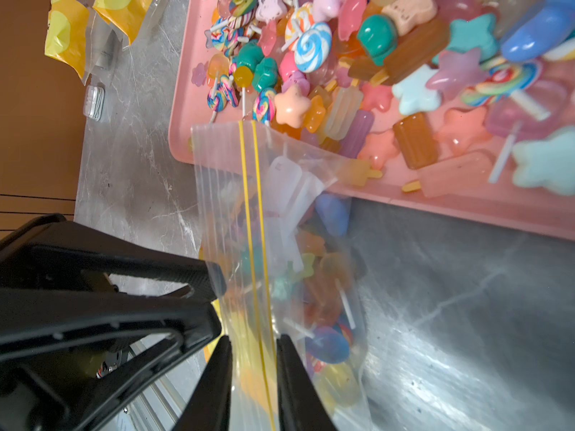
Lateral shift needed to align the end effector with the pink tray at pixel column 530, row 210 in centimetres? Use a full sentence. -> The left-right offset of the pink tray with respect to the end effector is 11.6 cm to the right.
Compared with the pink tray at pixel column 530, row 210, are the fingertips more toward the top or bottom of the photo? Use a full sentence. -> The fingertips are nearer the bottom of the photo than the pink tray at pixel column 530, row 210.
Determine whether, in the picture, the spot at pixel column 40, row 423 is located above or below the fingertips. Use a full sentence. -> The spot at pixel column 40, row 423 appears below the fingertips in the picture.
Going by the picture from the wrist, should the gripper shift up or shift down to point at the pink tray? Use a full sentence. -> In the wrist camera frame, the gripper points at the pink tray by going up.
